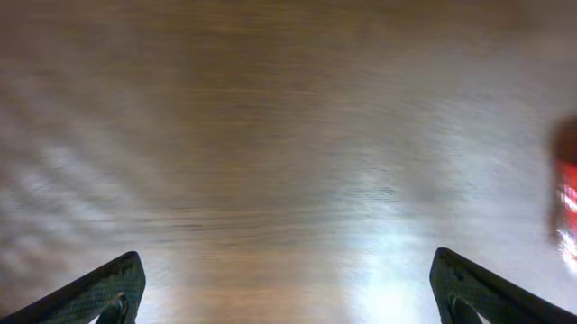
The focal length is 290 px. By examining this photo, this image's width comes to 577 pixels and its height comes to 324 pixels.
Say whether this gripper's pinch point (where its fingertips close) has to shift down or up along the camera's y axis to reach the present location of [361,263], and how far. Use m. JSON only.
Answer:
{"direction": "down", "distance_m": 0.047}

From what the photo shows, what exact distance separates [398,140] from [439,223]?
0.08 m

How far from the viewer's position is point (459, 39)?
0.15 meters

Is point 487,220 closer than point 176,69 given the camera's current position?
No

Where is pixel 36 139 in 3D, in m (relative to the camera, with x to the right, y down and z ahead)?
(-0.140, -0.013, 0.160)

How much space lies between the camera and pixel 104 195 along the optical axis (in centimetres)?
18.3

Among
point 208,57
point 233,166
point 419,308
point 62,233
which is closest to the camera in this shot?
point 208,57

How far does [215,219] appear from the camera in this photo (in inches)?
7.84

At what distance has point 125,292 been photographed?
0.276ft

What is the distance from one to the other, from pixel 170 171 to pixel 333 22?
0.405 feet

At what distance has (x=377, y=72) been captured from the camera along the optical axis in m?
0.15

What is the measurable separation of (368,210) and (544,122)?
11.9cm

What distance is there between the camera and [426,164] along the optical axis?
186mm

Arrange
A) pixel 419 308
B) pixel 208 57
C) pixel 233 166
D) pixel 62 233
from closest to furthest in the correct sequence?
pixel 208 57, pixel 233 166, pixel 62 233, pixel 419 308

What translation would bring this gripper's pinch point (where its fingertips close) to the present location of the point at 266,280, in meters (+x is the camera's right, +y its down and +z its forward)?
(-0.018, 0.062, 0.143)

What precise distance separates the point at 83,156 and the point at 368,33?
0.558 ft

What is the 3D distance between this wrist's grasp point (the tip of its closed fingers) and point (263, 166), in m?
0.09

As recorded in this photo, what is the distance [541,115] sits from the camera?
0.17 metres

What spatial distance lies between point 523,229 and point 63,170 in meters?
0.32

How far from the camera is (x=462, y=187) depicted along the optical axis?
0.20 meters

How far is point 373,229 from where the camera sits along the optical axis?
0.703 feet

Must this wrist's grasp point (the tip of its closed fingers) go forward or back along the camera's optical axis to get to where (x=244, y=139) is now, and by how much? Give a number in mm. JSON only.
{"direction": "forward", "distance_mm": 74}

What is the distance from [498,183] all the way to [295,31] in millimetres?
170

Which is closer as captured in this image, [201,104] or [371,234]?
[201,104]

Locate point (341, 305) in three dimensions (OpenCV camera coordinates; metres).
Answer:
(0.047, 0.130, 0.264)

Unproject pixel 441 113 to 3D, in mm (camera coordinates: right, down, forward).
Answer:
(87, -28, 167)

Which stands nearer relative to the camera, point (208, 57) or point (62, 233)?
point (208, 57)
